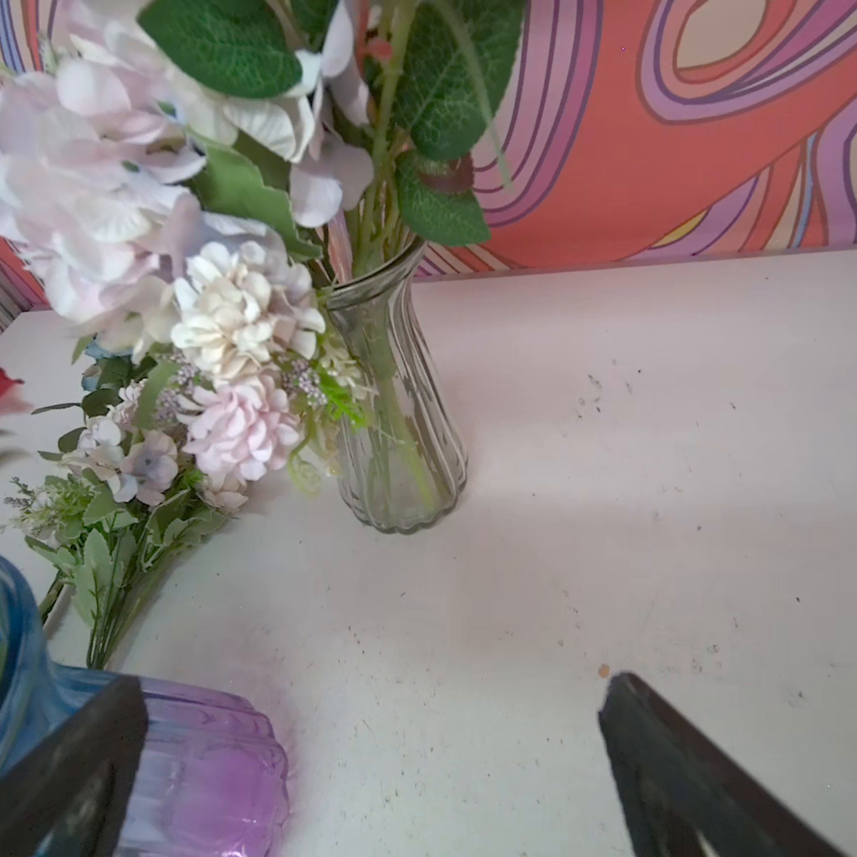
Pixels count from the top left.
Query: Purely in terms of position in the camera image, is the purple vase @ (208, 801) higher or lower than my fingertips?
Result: Lower.
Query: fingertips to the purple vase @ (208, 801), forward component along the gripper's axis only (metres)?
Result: 0.066 metres.
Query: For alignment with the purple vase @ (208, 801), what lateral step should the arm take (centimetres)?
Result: 7.5 centimetres left.
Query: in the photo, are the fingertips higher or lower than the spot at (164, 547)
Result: Lower.
